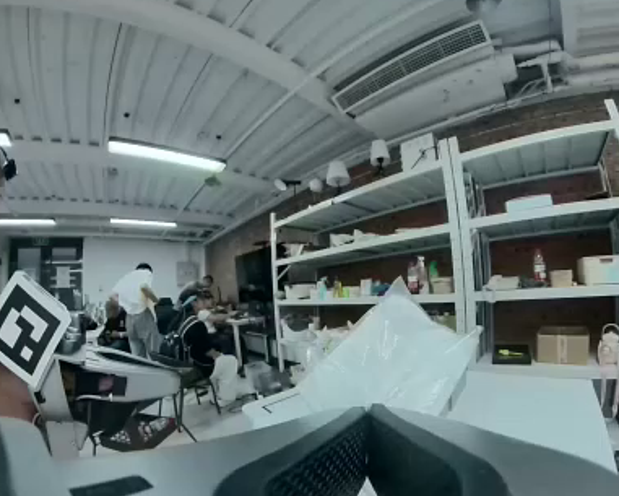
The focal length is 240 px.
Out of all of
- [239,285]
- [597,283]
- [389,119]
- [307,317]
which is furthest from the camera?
[239,285]

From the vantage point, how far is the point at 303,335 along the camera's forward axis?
90.44 inches

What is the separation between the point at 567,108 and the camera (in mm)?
1173

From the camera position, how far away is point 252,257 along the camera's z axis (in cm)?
336.6

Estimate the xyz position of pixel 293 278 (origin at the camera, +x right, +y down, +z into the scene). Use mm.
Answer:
(-201, 367, 2987)

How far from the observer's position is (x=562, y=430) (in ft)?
0.741

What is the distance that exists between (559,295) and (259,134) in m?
3.058

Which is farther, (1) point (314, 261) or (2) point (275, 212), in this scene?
(2) point (275, 212)

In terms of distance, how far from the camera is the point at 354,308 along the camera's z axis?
2580 mm

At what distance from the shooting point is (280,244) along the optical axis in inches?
110.86

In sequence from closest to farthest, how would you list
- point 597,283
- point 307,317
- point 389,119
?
point 597,283 → point 389,119 → point 307,317

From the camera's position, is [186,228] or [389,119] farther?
[186,228]

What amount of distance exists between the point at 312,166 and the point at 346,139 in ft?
2.500

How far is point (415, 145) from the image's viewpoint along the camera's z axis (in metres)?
1.598

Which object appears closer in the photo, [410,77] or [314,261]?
[410,77]

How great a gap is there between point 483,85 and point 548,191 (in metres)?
0.940

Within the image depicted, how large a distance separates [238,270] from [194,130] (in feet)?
6.296

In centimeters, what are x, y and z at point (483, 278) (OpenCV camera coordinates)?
(130.0, 20.2, 154.8)

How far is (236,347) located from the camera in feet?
11.046

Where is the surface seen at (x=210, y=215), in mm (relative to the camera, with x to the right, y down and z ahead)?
(-2143, -723, 5404)

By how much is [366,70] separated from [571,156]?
165.0 cm

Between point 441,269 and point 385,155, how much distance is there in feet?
3.452

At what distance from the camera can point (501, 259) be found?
151.5 centimetres
